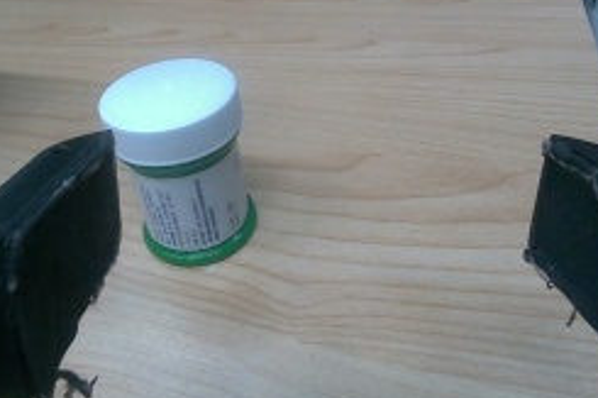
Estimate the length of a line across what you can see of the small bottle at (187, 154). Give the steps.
True size ≈ 6.5 cm
Edges: (155, 65), (225, 258)
Size in the image = sqrt((225 - 155)^2 + (258 - 65)^2) = 205 px
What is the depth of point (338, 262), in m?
0.167
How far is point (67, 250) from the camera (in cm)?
7.7
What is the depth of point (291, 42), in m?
0.294
